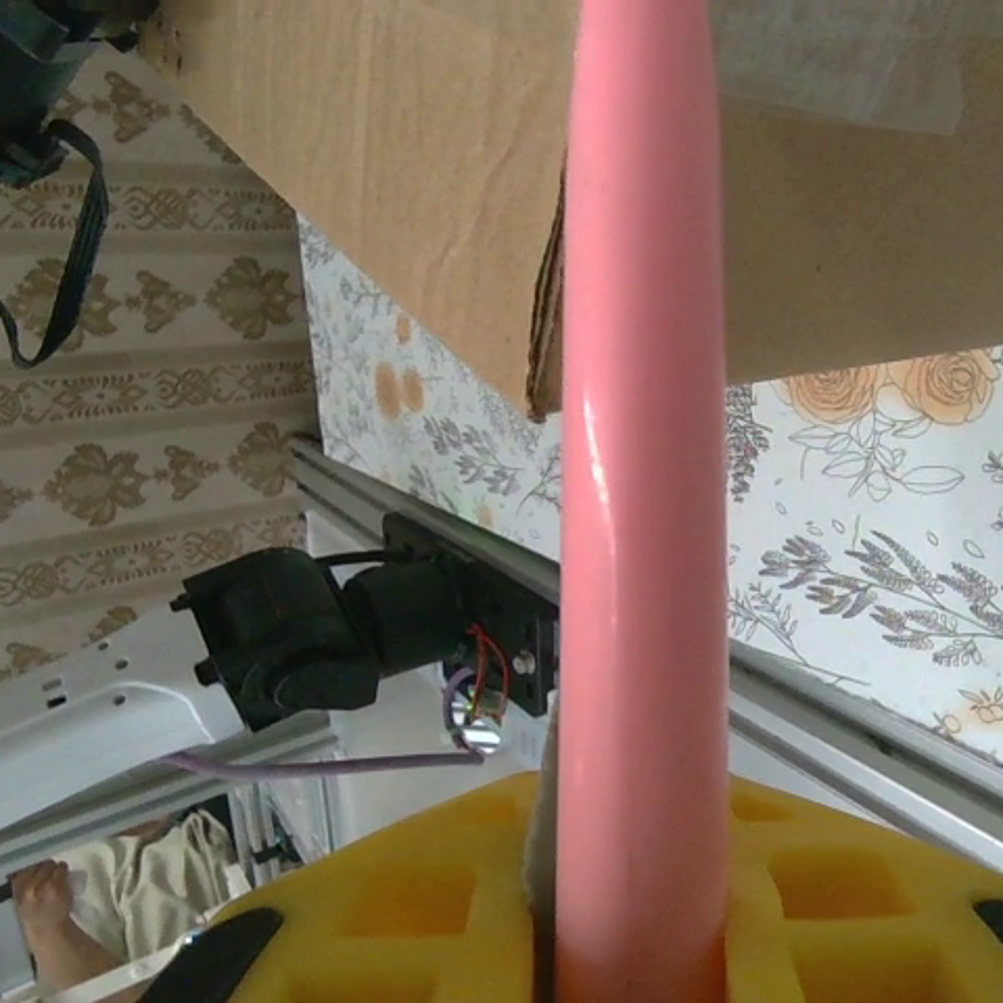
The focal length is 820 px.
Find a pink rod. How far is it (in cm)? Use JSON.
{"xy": [640, 907], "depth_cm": 6.0}
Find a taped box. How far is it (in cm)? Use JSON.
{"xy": [947, 166], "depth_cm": 13.1}
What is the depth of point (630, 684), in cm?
6.2
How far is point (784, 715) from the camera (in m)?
0.31
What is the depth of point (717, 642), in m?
0.06
